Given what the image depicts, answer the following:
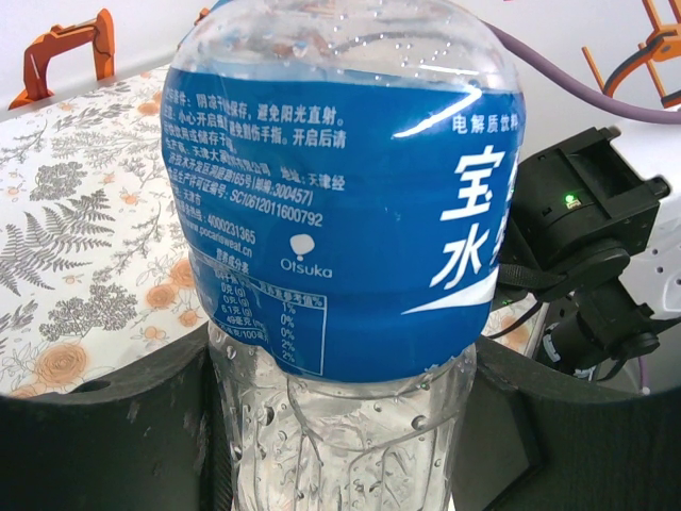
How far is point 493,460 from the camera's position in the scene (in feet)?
0.263

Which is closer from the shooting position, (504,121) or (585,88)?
(504,121)

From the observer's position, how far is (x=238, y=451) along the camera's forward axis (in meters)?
0.096

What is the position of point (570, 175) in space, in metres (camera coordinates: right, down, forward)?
(0.142, -0.049, 0.250)

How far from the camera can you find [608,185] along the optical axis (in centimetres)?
24.1

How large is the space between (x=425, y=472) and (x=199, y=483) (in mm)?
49

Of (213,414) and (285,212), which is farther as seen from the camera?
(213,414)

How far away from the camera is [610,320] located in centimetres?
42.5

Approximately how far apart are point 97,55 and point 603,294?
762 mm

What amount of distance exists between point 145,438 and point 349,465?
0.041 m

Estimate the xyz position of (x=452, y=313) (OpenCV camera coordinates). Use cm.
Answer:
(1.9, 0.9, 6.8)

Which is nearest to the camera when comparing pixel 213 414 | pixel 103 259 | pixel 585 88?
pixel 213 414

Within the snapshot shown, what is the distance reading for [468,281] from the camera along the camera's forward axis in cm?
6.8

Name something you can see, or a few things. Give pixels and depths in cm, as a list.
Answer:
- bottle [341,213]: 5.8 cm

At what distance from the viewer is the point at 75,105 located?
1.899ft

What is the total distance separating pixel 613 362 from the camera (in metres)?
0.531

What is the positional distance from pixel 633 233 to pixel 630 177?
3.2 cm

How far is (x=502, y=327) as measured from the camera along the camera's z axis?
0.536 m
